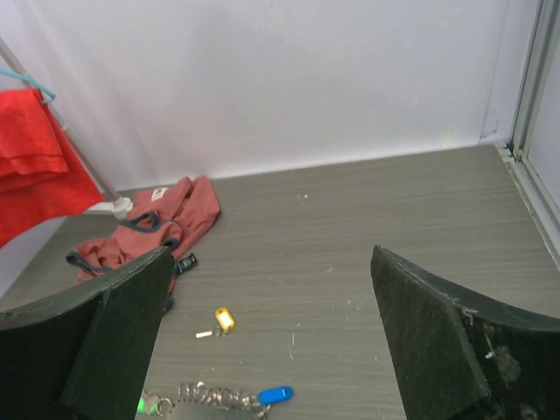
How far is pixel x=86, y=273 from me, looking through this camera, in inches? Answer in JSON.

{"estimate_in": 28.0}

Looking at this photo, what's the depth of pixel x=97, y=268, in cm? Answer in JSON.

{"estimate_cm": 70.0}

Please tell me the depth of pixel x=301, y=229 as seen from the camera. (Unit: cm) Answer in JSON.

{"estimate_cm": 68.1}

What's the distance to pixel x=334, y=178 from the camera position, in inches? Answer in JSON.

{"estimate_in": 30.3}

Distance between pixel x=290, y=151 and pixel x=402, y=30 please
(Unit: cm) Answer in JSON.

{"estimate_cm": 34.4}

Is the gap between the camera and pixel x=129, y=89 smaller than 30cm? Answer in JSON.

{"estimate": false}

